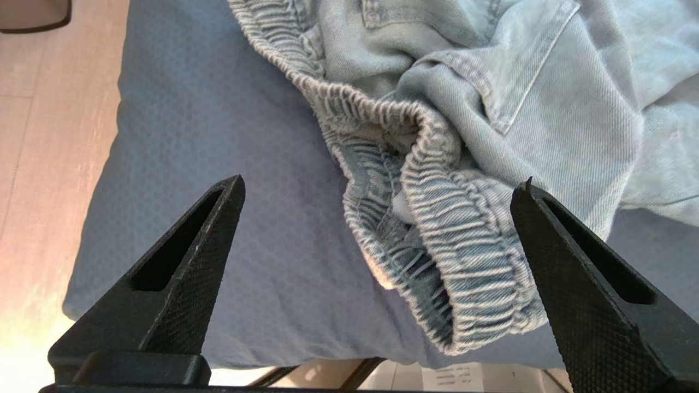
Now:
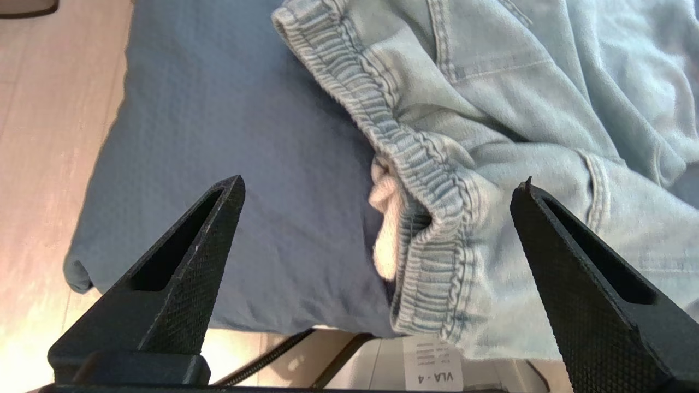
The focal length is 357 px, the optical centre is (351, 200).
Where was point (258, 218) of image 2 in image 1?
[256, 265]
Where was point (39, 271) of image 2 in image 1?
[61, 283]
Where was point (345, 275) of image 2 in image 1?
[353, 321]
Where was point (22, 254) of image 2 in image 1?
[45, 267]
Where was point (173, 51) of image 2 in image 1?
[163, 85]
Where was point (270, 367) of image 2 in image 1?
[286, 379]
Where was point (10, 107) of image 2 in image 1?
[28, 122]
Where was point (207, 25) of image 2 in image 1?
[198, 55]
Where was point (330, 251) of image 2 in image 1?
[335, 298]
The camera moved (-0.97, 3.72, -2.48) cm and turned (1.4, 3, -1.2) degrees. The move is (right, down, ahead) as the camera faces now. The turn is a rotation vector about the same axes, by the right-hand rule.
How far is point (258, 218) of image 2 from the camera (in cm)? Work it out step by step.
Match in image 1: (256, 265)
Lens distortion: small
Without the rotation = (256, 265) rotated by (-1.4, -3, 1.2) degrees = (234, 273)
Shift in y = 273 - 218 = 55 px
Pixels from centre = 273 - 200 = 73 px
Depth = (focal length · move down - pixels from centre · move ahead) / shift = (357 · 3.72 - 73 · (-2.48)) / 55 = (1328.04 - (-181.04)) / 55 = 1509.08 / 55 = 27.4 cm
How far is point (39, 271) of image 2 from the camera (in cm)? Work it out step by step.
Match in image 1: (61, 283)
Lens distortion: small
Without the rotation = (61, 283) rotated by (-1.4, -3, 1.2) degrees = (25, 290)
Shift in y = 290 - 271 = 19 px
Pixels from centre = 290 - 200 = 90 px
Depth = (focal length · move down - pixels from centre · move ahead) / shift = (357 · 3.72 - 90 · (-2.48)) / 19 = (1328.04 - (-223.2)) / 19 = 1551.24 / 19 = 81.6 cm
